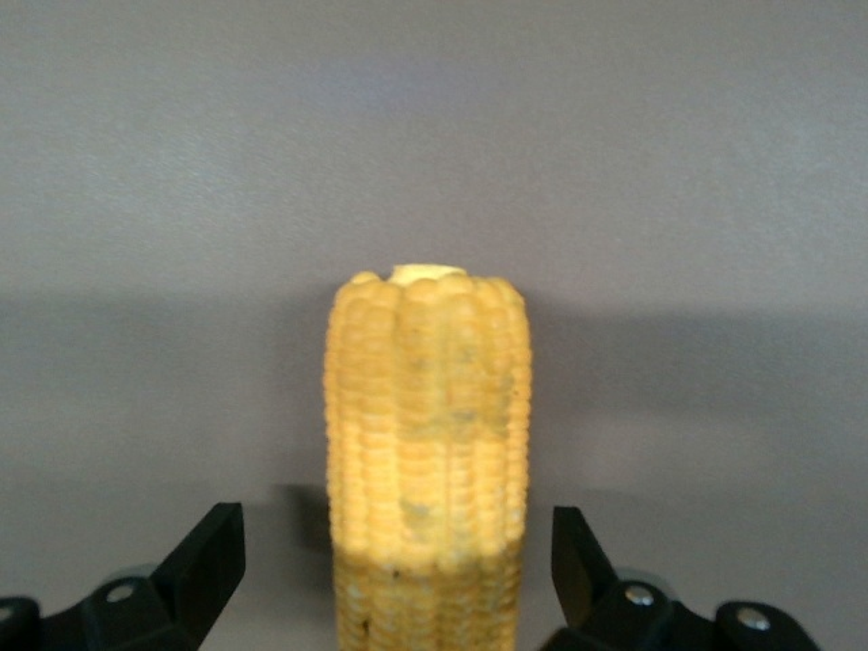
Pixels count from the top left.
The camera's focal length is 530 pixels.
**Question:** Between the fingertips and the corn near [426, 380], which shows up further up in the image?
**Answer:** the corn near [426, 380]

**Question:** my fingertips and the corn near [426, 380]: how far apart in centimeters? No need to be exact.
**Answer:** 7 cm

